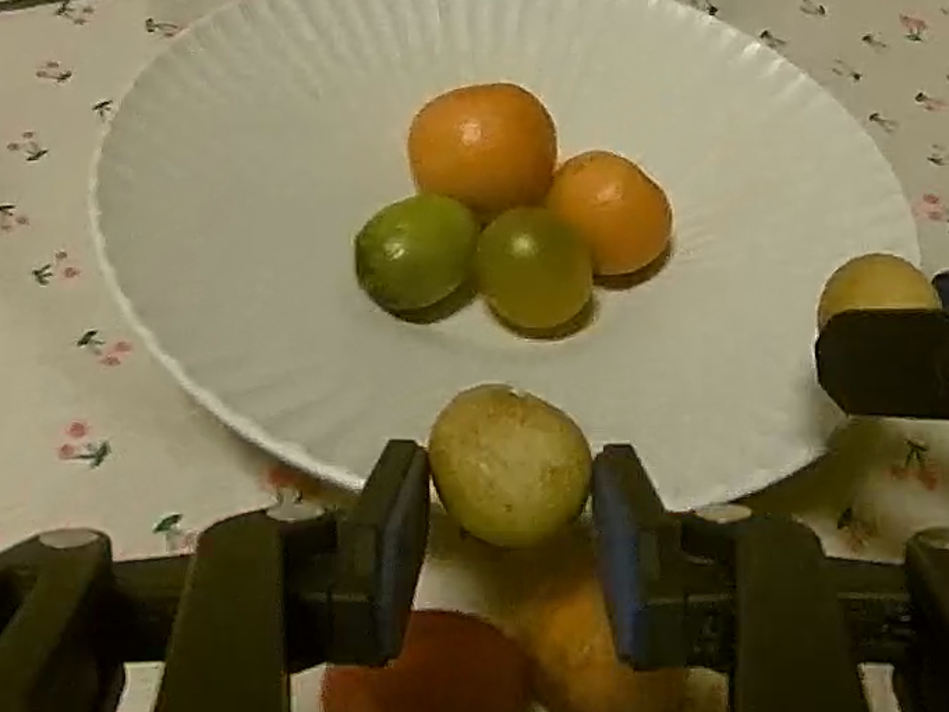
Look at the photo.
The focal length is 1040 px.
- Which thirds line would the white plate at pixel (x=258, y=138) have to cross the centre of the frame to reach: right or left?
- Right
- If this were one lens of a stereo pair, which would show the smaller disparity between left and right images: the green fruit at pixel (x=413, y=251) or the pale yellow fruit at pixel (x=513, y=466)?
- The green fruit
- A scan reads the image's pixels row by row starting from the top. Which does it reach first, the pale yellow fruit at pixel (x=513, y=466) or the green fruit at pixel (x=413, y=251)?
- The green fruit
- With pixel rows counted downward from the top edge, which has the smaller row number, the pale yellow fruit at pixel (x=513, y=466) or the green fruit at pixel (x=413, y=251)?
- The green fruit
